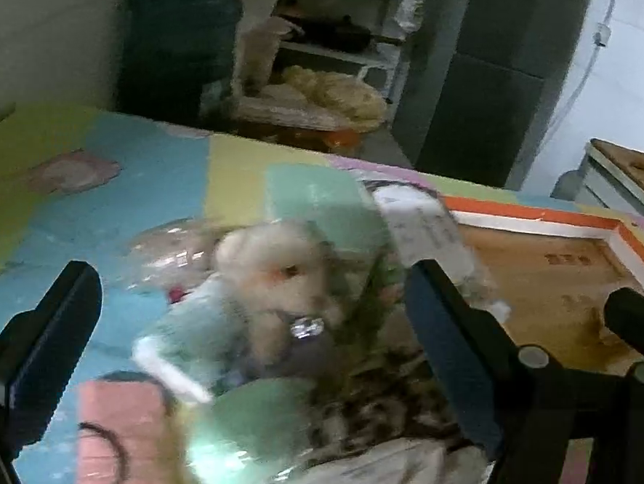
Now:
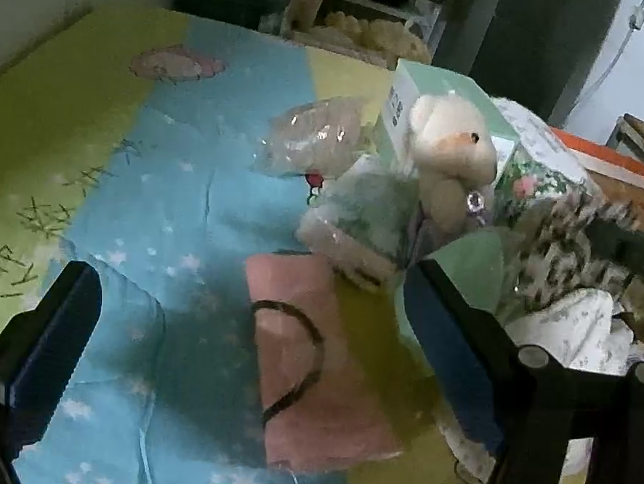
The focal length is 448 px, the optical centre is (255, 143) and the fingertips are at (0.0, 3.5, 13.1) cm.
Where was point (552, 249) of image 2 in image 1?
[363, 397]
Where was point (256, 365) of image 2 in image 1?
[76, 474]
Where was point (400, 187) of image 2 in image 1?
[236, 312]
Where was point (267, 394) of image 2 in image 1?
out of view
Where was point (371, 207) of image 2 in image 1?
[193, 339]
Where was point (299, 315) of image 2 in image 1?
[111, 438]
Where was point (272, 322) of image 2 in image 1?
[90, 441]
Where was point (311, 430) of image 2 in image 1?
out of view
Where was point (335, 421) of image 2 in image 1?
out of view
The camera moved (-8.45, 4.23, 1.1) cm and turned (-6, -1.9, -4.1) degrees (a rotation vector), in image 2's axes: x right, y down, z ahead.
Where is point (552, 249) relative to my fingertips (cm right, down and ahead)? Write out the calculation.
In image 1: (363, 397)
Lens distortion: too large to triangulate
Depth by eye: about 15.8 cm
Right of the camera: about 12.8 cm
Down from the camera: about 4.5 cm
From the fingertips = (right, down, depth) - fingertips = (12.8, 4.5, 15.8) - (0.0, 3.5, 13.1) = (12.8, 1.0, 2.7) cm
Is that point where the fingertips would close? no
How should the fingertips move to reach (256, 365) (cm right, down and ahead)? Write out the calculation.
In image 1: (76, 474)
Lens distortion: too large to triangulate
Depth by eye: about 16.1 cm
Right of the camera: about 0.0 cm
Down from the camera: about 8.7 cm
From the fingertips = (right, down, depth) - fingertips = (0.0, 8.7, 16.1) - (0.0, 3.5, 13.1) = (0.0, 5.2, 3.0) cm
Is that point where the fingertips would close? no
